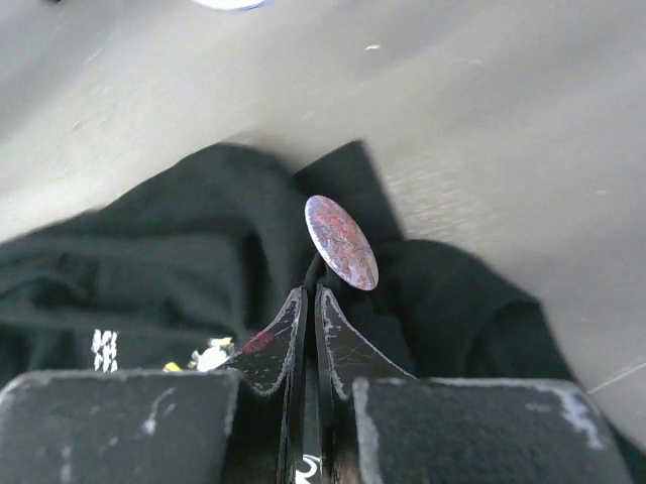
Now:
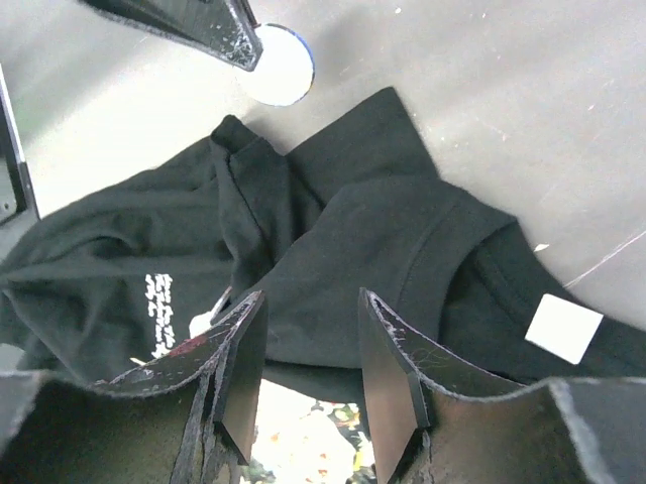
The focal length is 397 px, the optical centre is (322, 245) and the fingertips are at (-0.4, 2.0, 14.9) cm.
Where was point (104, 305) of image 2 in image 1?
[45, 354]
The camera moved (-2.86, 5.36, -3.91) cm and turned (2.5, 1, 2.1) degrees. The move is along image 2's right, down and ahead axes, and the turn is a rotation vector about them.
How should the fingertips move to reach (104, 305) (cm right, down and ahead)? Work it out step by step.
Match in image 1: (45, 354)
Lens distortion: small
With the camera's turn undone = (45, 354) rotated by (-2.5, -1, -2.1) degrees = (35, 385)
Parallax in y = 385 - 305 = 80 px
Pixels from centre = 385 - 245 = 140 px
Depth = (focal length * move down - pixels from centre * move ahead) / parallax = (397 * 5.36 - 140 * (-3.91)) / 80 = (2127.92 - (-547.4)) / 80 = 2675.32 / 80 = 33.4 cm
Right of the camera: about -18.5 cm
Down from the camera: about 5.1 cm
Offset = (right, down, depth) - fingertips = (-18.5, 5.1, 33.4) - (-0.4, 2.0, 14.9) = (-18.1, 3.1, 18.5) cm
Is that point where the fingertips would close? no
